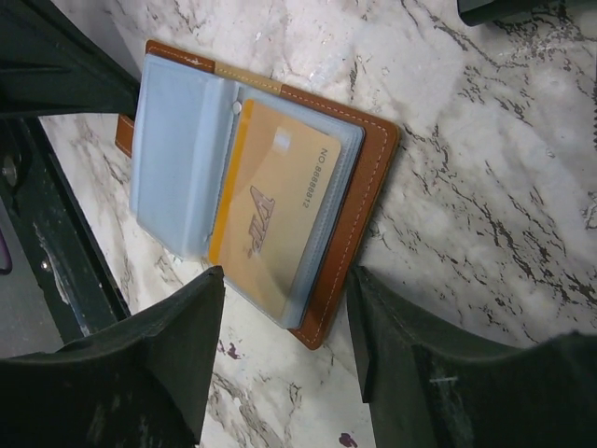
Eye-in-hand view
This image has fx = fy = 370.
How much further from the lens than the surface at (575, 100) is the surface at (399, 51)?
My estimate is 2.6 cm.
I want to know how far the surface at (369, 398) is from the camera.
Approximately 11.4 cm.
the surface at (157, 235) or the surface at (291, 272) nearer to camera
Looks like the surface at (291, 272).
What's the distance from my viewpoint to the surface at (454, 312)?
I'd say 13.1 cm.
